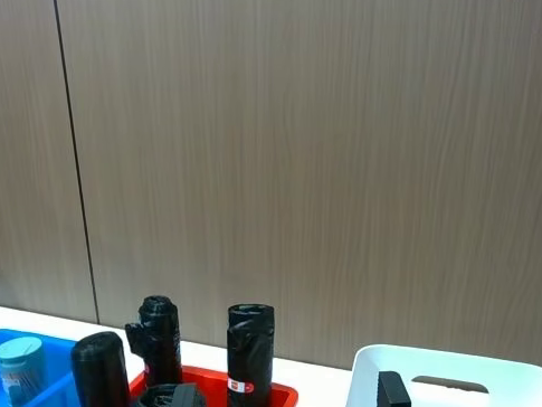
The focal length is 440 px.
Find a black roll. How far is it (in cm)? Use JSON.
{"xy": [252, 322], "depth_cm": 41.3}
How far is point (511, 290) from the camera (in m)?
0.526
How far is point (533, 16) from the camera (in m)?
0.440
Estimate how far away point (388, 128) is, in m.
0.516
